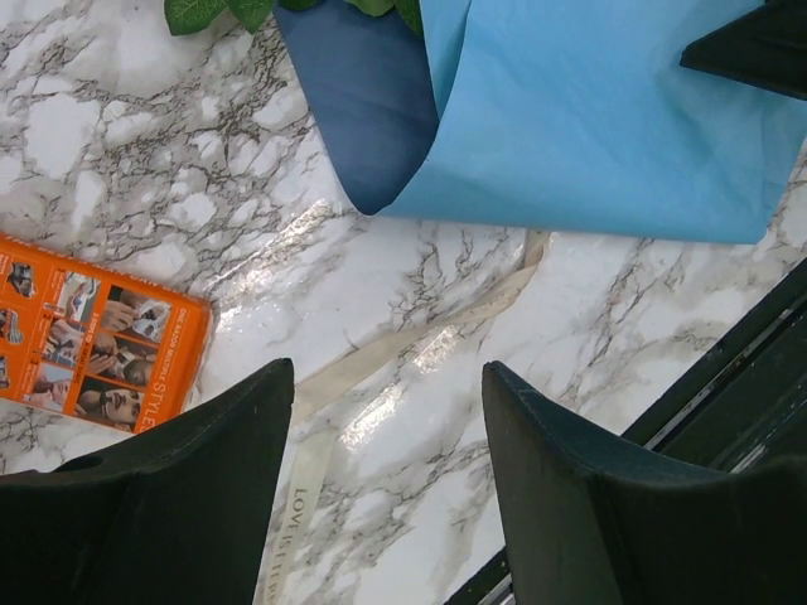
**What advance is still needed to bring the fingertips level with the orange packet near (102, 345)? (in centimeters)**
10.7

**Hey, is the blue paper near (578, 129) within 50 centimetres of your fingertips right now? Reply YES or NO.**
YES.

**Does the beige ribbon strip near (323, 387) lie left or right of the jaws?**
left

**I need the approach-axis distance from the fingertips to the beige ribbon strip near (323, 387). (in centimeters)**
11.1

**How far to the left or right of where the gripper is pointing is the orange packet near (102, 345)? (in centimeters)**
left by 19.4

